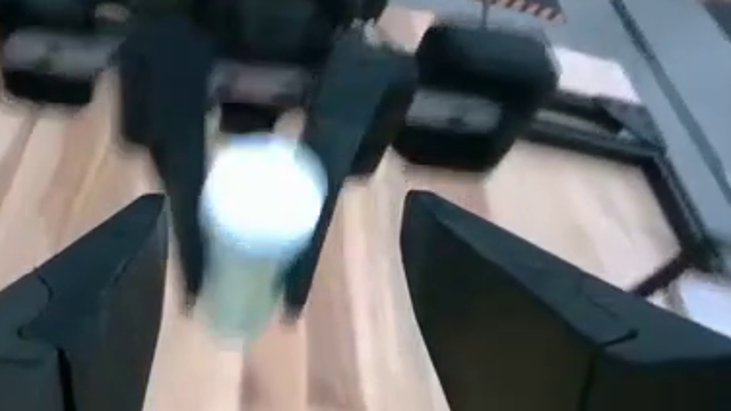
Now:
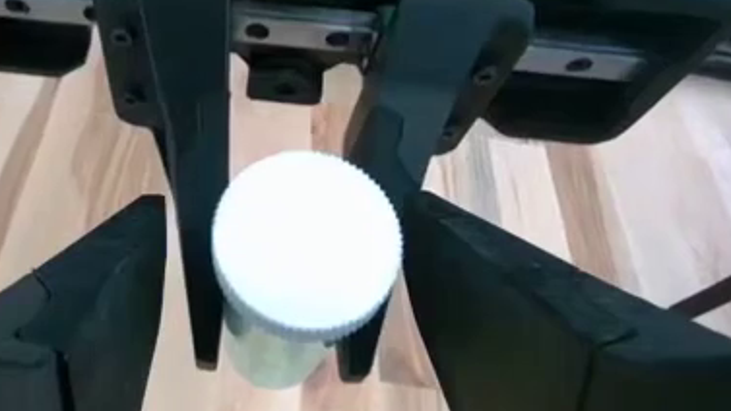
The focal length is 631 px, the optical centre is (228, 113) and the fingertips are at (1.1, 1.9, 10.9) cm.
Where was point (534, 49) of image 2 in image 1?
[420, 105]
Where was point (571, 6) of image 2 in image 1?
[450, 79]
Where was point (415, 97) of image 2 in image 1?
[337, 130]
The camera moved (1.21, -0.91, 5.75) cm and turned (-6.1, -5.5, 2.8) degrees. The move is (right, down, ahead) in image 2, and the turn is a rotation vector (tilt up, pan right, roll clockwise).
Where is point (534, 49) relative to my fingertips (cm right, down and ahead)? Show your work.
Match in image 1: (420, 105)
Lens distortion: small
Without the rotation = (420, 105) rotated by (6.1, 5.5, -2.8) degrees = (488, 25)
Disparity in x = 488 - 534 = -46 px
Pixels from centre = 488 - 228 = 260 px
Depth = (focal length * move right - pixels from centre * move ahead) / disparity = (631 * 1.21 - 260 * 5.75) / (-46) = (763.51 - 1495) / (-46) = -731.49 / (-46) = 15.9 cm
Right of the camera = (x - centre x) * depth / focal length = (534 - 228) * 15.9 / 631 = 7.7 cm
Down from the camera = (y - centre y) * depth / focal length = (49 - 113) * 15.9 / 631 = -1.6 cm
Offset = (right, down, depth) - fingertips = (7.7, -1.6, 15.9) - (1.1, 1.9, 10.9) = (6.6, -3.5, 5.0) cm
Between the fingers? no
